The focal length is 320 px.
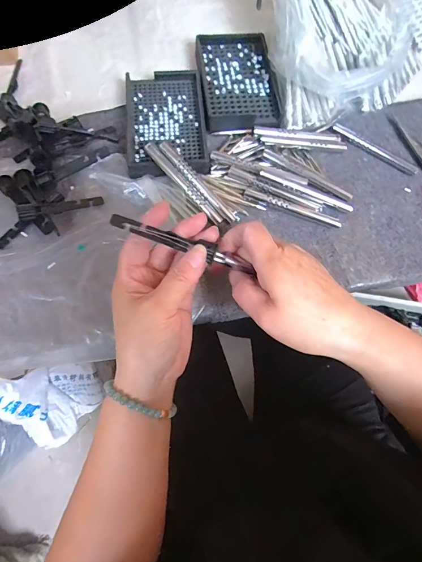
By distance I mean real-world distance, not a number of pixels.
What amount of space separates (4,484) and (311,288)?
0.92m

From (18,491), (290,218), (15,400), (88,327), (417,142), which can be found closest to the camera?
(88,327)

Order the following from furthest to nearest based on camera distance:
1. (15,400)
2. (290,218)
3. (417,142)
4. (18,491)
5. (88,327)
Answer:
(18,491)
(15,400)
(417,142)
(290,218)
(88,327)

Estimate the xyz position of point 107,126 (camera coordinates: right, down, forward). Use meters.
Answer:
(-0.125, -0.187, 0.388)

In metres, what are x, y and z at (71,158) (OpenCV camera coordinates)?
(-0.158, -0.139, 0.363)

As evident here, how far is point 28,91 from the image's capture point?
0.40 m

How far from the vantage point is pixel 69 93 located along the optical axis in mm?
405

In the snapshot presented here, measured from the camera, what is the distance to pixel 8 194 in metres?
0.34

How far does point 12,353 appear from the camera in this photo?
297 mm

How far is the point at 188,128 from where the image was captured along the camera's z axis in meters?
0.37

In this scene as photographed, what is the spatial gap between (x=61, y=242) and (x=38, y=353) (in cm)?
11.5

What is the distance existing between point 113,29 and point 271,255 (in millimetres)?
426

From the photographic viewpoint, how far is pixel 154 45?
430 millimetres

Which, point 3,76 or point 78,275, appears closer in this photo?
point 78,275

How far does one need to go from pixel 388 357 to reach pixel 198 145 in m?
0.29

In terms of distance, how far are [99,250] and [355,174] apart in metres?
0.31

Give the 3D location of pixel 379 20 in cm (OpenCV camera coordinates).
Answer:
(19.0, -29.5, 36.2)

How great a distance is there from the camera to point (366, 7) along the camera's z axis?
14.27 inches

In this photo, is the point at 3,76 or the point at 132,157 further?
the point at 3,76

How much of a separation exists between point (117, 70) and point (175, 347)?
385 millimetres

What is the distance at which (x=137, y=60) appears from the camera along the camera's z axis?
42.1cm

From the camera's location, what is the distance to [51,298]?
315 mm

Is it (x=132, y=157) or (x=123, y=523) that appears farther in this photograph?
(x=132, y=157)
